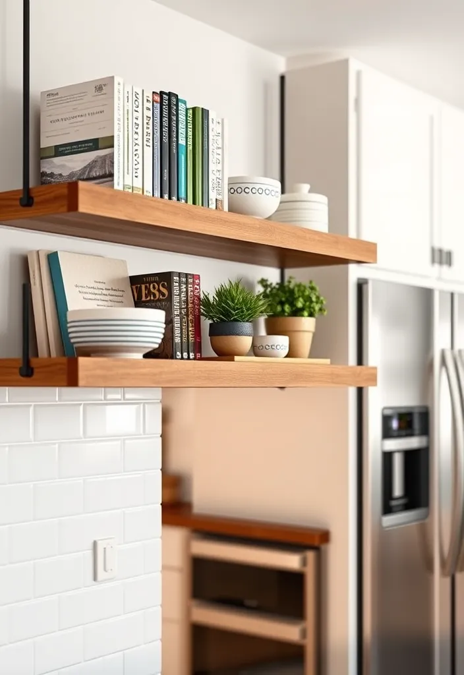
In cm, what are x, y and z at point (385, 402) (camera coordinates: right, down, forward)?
(49, 21, 308)

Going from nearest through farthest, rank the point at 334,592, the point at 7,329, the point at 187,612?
the point at 7,329
the point at 334,592
the point at 187,612

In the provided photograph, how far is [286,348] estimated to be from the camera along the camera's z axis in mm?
2527

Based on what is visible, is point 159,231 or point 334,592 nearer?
point 159,231

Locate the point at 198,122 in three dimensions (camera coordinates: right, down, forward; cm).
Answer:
(-8, -50, 224)

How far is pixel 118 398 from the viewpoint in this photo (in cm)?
246

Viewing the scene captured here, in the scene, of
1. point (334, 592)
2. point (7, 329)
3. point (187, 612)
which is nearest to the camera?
point (7, 329)

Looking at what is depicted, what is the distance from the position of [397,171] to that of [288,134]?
1.24 ft

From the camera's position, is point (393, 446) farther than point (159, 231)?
Yes

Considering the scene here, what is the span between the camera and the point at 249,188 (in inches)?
95.5

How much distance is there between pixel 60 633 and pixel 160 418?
603 mm

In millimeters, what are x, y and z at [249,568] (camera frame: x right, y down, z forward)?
(60, 793, 3289)

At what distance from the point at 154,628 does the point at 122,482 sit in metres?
0.43

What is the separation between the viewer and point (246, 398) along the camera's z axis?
3266 mm

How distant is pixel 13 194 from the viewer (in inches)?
78.8

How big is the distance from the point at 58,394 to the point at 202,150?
0.67m

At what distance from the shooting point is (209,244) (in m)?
2.42

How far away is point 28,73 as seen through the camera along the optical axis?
6.76ft

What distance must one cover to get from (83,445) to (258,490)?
1040 mm

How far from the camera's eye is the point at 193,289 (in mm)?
2318

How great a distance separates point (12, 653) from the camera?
86.2 inches

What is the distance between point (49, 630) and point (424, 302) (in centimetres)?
168

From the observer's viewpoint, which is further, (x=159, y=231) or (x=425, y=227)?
(x=425, y=227)
